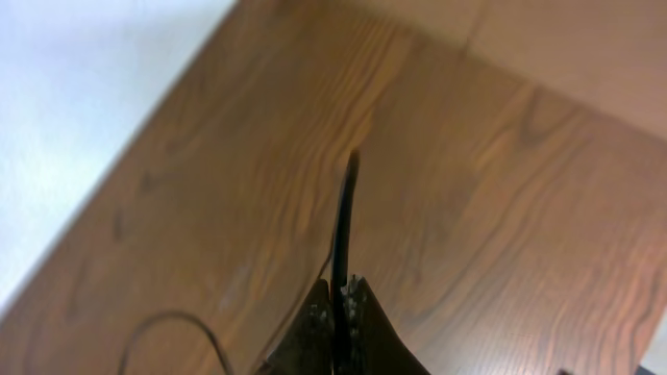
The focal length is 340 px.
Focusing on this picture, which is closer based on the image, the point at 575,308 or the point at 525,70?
the point at 575,308

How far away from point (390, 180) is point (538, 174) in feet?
0.690

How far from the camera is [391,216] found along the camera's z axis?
0.497 metres

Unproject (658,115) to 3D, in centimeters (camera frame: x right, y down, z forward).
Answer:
(42.3, -9.2, 43.3)

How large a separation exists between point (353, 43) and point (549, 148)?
34.6cm

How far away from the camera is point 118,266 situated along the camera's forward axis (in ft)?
1.759

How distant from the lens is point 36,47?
1.327 feet

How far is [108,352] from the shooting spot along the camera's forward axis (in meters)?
0.507

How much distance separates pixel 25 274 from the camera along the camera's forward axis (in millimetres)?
554

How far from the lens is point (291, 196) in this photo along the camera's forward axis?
524mm

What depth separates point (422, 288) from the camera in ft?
1.540

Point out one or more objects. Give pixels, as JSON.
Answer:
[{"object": "held black cable", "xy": [344, 218]}]

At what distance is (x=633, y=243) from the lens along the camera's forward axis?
1.466 ft

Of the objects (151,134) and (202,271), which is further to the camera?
(151,134)

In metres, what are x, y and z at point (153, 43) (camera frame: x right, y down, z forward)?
(-0.279, -0.225, 0.529)

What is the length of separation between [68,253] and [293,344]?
0.654 m

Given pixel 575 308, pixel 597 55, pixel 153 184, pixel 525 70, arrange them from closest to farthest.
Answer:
1. pixel 597 55
2. pixel 575 308
3. pixel 525 70
4. pixel 153 184

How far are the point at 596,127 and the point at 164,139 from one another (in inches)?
26.63
